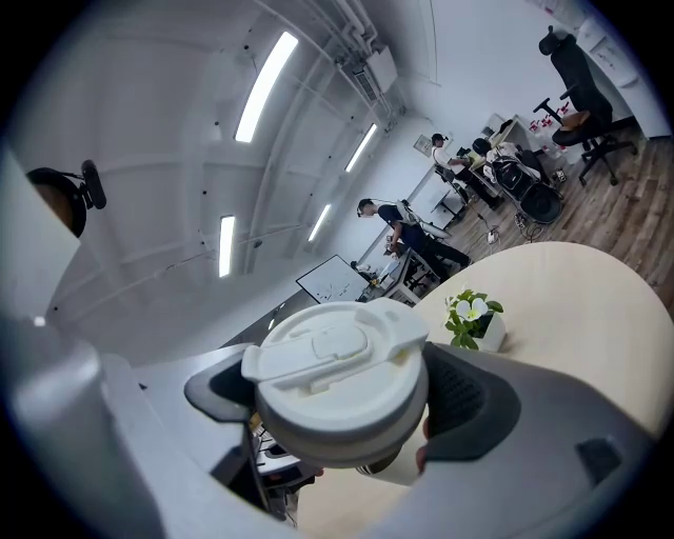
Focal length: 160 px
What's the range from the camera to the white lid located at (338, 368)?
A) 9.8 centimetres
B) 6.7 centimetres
B
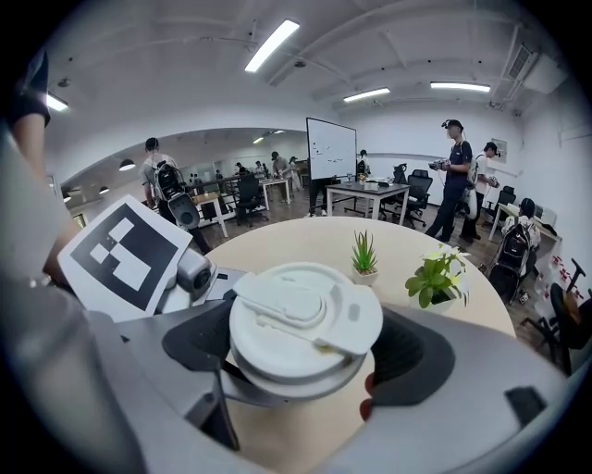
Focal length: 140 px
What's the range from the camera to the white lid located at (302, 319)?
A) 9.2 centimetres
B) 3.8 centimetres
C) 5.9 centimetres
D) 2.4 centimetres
C
